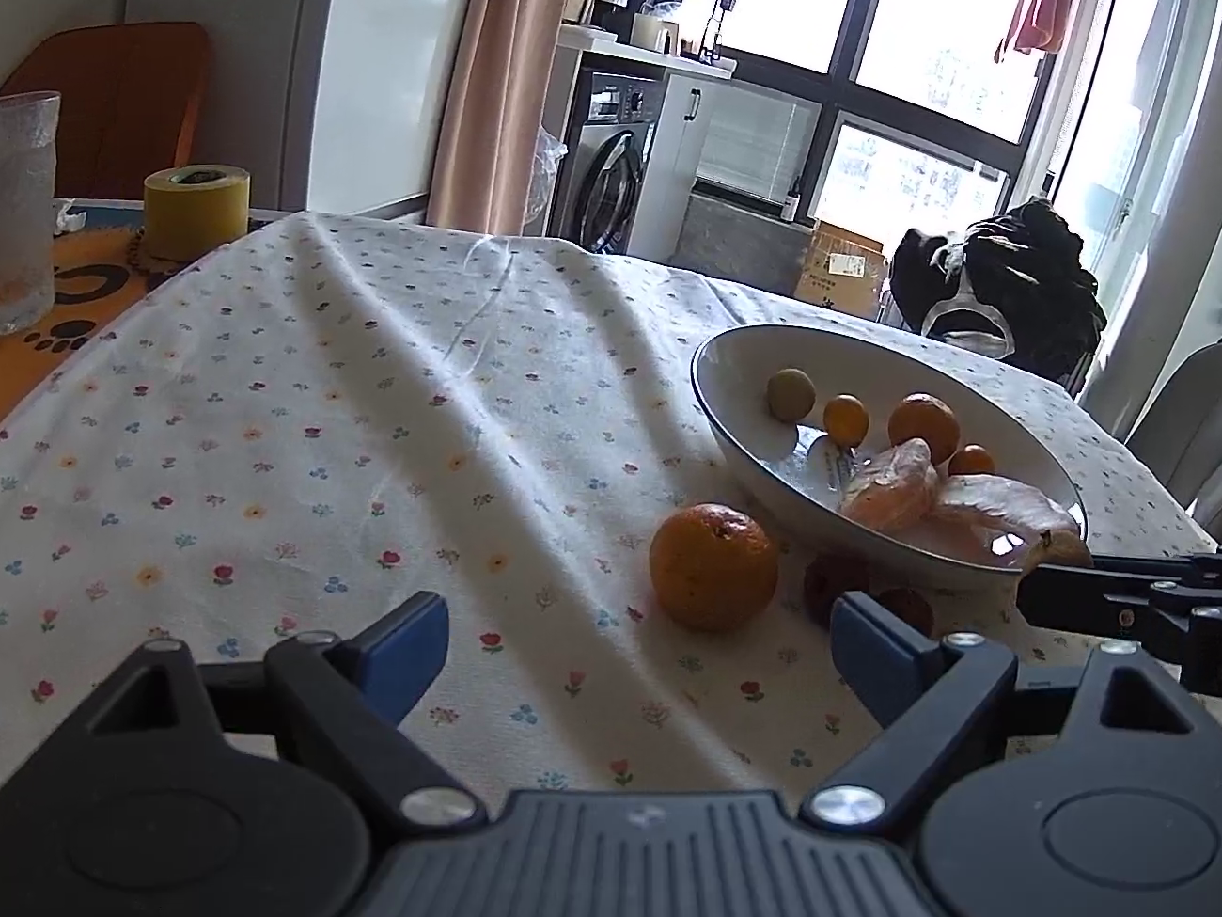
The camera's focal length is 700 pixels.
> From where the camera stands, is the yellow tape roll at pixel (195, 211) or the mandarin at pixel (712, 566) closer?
the mandarin
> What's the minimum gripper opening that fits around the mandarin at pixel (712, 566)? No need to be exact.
~4 cm
